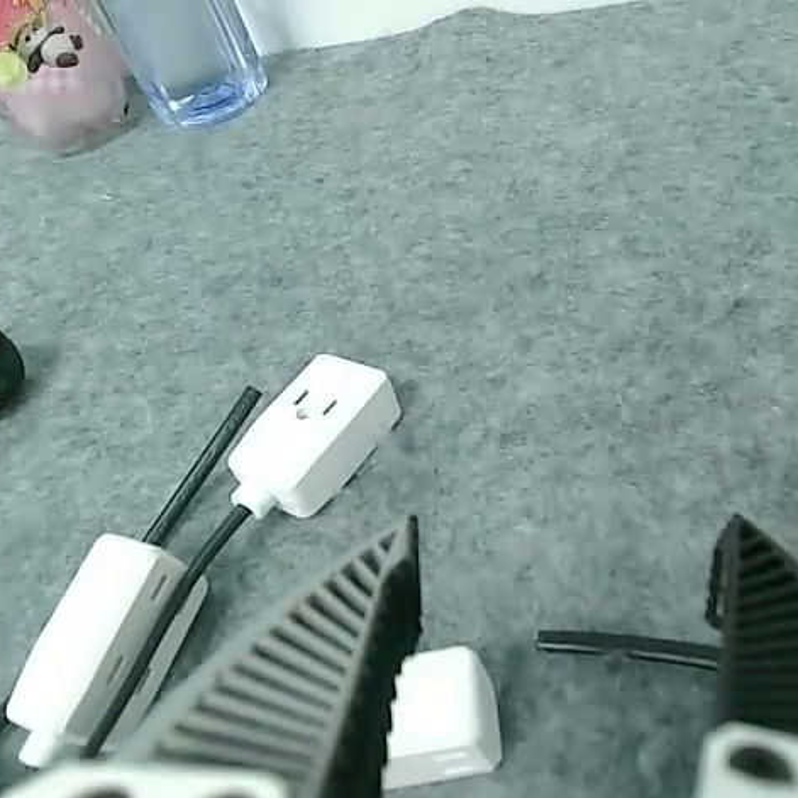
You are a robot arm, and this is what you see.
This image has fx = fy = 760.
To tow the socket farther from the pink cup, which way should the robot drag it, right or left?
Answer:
right
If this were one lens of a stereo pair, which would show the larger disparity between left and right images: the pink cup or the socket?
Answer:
the socket
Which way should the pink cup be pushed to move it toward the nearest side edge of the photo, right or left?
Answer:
left
